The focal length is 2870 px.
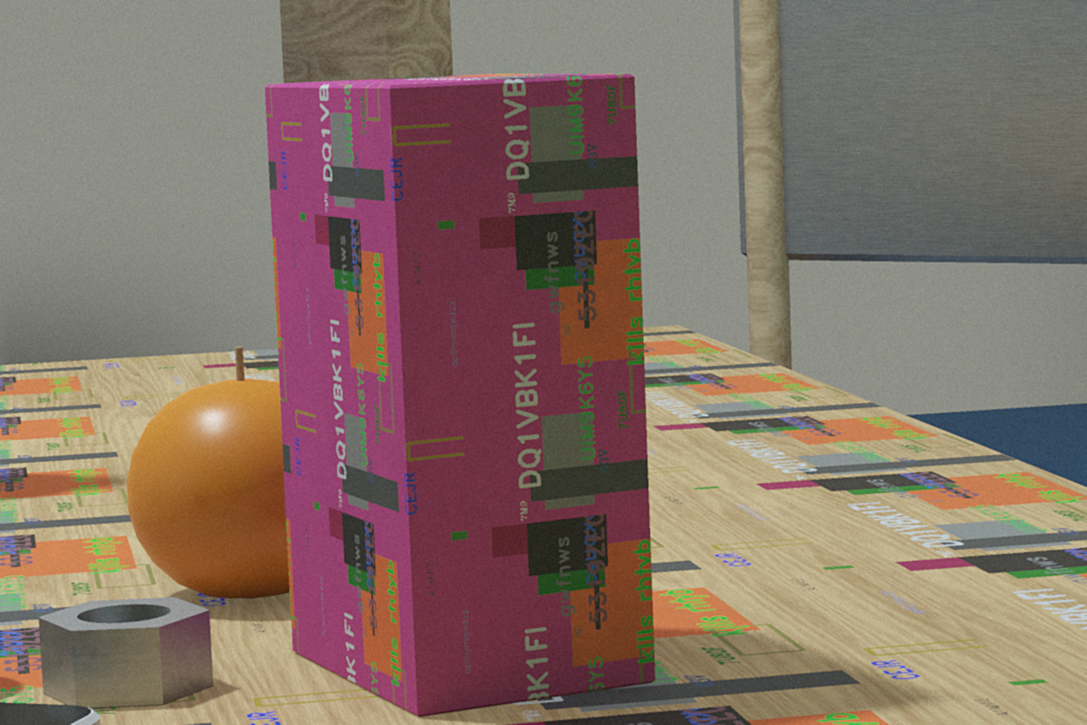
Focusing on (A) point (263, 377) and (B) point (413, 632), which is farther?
(A) point (263, 377)

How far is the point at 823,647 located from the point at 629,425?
9.2 cm

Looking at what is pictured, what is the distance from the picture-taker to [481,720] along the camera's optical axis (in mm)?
703

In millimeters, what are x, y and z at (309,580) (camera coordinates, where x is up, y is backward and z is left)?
(-58, -770, 63)

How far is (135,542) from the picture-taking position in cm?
97.1

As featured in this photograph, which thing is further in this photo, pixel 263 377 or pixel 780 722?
pixel 263 377

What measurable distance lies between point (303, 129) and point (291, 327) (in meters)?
0.055

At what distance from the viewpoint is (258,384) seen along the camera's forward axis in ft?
2.812

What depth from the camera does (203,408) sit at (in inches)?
33.25

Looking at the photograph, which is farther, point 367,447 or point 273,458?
point 273,458

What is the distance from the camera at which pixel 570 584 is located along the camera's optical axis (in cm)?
72.2

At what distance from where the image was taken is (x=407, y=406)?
0.699 metres

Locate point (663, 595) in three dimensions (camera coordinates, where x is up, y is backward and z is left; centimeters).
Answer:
(-6.9, -84.7, -3.5)

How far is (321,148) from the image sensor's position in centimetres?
73.4

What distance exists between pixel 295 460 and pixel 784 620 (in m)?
0.146

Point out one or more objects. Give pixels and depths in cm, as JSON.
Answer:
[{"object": "nut", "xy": [126, 652], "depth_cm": 72.9}]

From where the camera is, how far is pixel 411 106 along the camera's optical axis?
69.2 centimetres

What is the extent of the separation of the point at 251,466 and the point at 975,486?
30.1 centimetres
